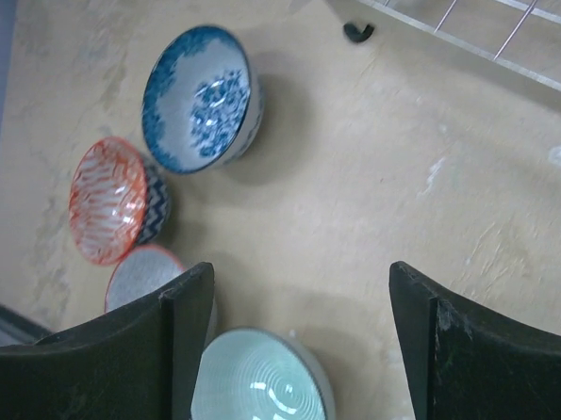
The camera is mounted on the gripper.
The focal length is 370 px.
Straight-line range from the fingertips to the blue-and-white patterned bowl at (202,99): 0.251 metres.
